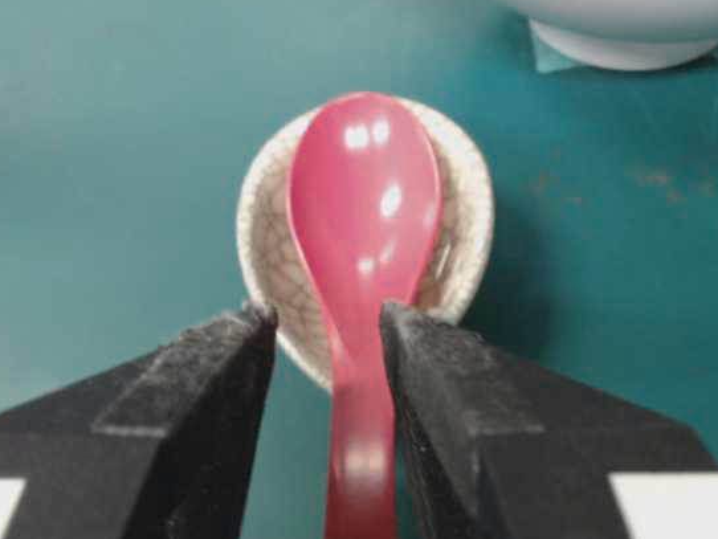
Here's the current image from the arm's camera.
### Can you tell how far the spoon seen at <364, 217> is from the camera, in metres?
about 0.212 metres

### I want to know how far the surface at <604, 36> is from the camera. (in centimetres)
about 23.1 centimetres

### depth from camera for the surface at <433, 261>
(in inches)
about 8.4 inches

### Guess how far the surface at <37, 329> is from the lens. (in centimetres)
about 23.2 centimetres

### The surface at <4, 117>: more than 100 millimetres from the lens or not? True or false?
true

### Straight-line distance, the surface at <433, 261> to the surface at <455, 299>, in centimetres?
about 2.2 centimetres

